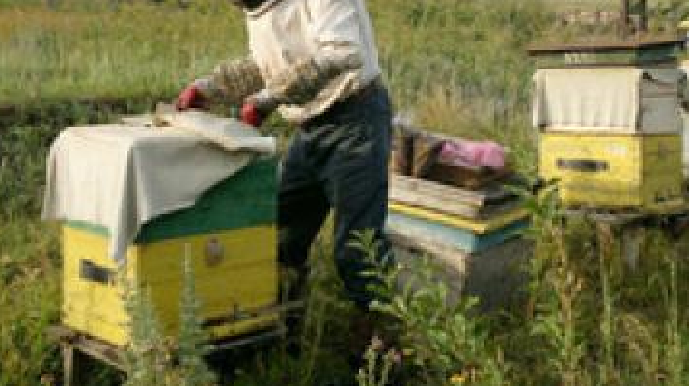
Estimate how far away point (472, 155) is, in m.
5.047
